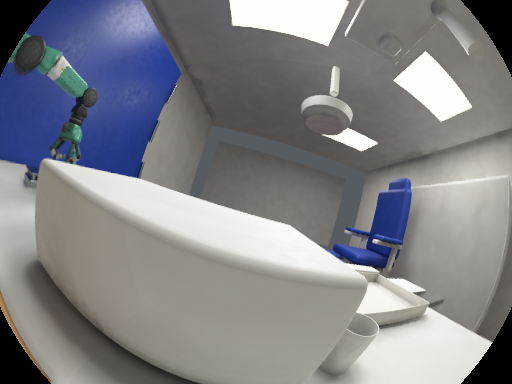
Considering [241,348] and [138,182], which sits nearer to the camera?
[241,348]

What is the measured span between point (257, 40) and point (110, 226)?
2525 mm

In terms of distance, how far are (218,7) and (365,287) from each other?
2496 mm

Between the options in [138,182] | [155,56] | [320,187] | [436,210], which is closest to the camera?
[138,182]

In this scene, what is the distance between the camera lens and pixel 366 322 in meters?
0.161

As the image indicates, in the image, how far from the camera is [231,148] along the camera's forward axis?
682.1 cm

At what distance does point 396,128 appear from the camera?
7.397 feet

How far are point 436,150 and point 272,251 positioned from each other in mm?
4341

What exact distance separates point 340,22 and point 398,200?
2389 millimetres

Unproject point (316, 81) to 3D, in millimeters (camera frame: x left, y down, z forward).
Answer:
(-934, -1705, 2108)

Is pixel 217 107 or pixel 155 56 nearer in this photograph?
pixel 155 56

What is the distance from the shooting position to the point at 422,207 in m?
1.647

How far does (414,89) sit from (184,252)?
2847 millimetres

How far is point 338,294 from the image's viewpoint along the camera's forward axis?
9.5 centimetres

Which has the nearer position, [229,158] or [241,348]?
[241,348]

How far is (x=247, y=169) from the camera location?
22.247 feet

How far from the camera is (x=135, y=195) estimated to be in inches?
6.44

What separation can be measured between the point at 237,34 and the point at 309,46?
950 millimetres

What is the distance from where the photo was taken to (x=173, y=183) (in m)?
3.699

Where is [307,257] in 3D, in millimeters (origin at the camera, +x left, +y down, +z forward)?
(-44, 56, 133)

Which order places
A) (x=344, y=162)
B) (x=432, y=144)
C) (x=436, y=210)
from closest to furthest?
(x=436, y=210)
(x=432, y=144)
(x=344, y=162)

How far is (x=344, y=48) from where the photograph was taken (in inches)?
51.21

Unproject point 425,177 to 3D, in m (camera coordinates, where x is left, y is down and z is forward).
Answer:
(-3.681, -0.315, 2.340)
